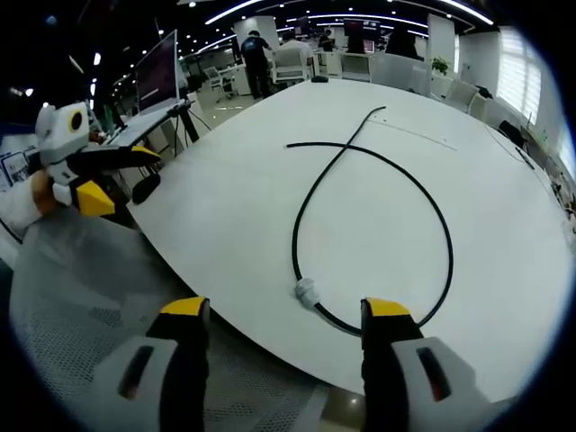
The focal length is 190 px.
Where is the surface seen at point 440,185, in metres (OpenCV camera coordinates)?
(0.292, -0.061, 0.271)

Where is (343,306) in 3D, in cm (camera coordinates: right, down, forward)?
(6.2, 9.8, 18.7)

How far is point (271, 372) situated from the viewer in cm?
15.1

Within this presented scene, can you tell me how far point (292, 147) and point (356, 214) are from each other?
0.739 feet

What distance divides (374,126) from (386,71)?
1.028 m

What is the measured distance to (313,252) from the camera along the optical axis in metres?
0.237

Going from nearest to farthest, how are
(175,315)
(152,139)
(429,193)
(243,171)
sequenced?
(175,315) → (429,193) → (243,171) → (152,139)

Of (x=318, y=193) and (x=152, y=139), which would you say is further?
(x=152, y=139)

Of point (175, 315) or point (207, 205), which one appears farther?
point (207, 205)

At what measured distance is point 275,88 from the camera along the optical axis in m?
3.031

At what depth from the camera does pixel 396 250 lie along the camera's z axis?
0.217 metres

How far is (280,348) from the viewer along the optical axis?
0.167 meters

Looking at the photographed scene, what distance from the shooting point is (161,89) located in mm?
393

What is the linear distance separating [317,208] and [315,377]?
0.744ft

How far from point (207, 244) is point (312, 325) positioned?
190mm

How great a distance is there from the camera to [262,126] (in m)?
0.503

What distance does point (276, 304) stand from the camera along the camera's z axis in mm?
201
